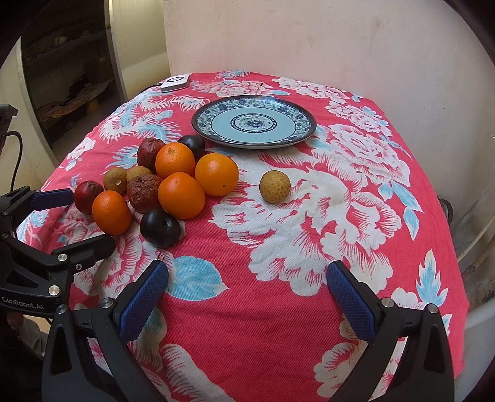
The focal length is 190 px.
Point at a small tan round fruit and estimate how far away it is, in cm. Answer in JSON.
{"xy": [274, 183], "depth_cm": 13.4}
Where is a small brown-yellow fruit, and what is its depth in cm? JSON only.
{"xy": [138, 170], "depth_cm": 14.0}
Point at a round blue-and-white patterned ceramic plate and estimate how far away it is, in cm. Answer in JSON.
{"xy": [256, 121], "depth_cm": 21.8}
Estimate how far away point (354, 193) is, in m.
0.15
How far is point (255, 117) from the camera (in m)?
0.23
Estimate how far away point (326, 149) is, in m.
0.19
